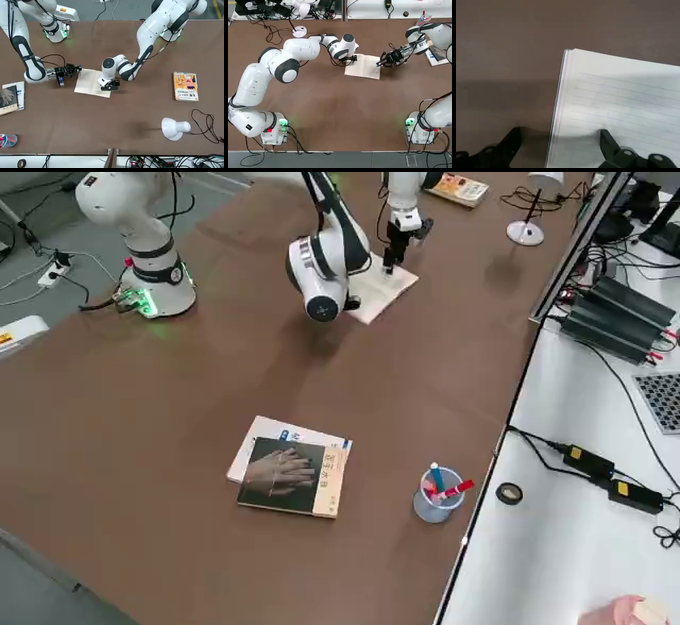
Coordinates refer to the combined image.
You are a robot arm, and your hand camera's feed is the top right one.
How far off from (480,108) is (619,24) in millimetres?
170

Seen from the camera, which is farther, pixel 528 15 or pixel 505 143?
pixel 528 15

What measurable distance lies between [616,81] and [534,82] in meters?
0.083

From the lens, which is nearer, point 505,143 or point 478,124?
point 505,143

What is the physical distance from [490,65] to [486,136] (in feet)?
0.255

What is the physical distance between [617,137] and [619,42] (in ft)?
0.318

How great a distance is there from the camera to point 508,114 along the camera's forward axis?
145 mm

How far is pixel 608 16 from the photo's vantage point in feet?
0.443

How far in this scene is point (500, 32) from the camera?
0.457 feet

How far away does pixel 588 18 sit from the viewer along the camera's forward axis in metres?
0.136

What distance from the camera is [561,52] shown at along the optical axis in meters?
0.139

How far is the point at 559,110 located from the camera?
14.0 cm

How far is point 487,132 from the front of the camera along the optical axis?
0.147 m

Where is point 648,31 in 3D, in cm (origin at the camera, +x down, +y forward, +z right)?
(-5.5, 13.5, 8.0)

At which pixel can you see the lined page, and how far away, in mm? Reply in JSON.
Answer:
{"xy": [624, 94], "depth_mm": 135}

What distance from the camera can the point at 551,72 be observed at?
14.1 centimetres

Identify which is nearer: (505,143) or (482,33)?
(505,143)

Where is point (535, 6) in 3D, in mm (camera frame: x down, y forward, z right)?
(-81, 136, -33)
